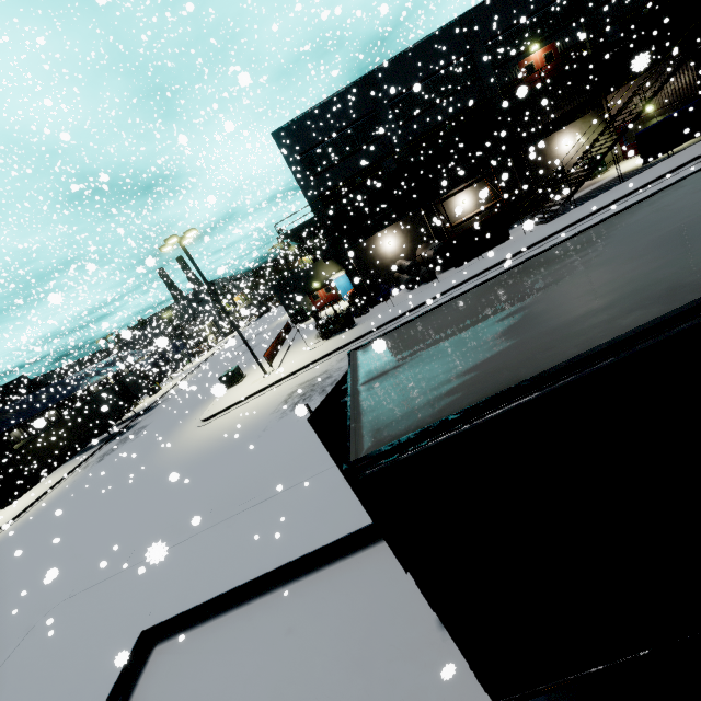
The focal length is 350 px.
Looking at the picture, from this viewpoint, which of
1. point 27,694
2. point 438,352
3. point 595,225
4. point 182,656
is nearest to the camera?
point 438,352

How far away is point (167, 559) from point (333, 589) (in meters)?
5.62

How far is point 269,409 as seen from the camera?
17.6 meters

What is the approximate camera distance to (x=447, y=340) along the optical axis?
3564 millimetres

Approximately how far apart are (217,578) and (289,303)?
33.0 meters

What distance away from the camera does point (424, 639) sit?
5.03m

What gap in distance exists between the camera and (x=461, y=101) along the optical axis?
89.4 feet

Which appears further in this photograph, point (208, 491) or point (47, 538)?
point (47, 538)

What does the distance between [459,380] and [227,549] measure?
8.31 m

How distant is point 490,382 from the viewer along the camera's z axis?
248cm

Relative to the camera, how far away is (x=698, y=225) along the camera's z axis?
3010 mm

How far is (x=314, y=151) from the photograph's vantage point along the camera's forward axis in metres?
28.0

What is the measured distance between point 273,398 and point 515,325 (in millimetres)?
17156

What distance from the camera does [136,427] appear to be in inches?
1316

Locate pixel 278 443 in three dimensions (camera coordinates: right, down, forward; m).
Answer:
(-2.72, 3.51, 13.29)

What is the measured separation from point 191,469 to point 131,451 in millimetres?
12794

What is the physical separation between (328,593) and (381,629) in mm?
1425

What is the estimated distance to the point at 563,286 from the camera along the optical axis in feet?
10.8

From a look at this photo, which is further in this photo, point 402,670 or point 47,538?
point 47,538

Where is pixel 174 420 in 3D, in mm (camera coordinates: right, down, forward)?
(-13730, 5432, 27375)

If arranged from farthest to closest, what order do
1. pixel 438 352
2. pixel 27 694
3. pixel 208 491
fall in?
pixel 208 491, pixel 27 694, pixel 438 352

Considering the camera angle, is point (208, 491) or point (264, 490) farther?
point (208, 491)

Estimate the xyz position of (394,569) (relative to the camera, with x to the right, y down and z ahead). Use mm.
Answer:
(793, 3906, 6266)
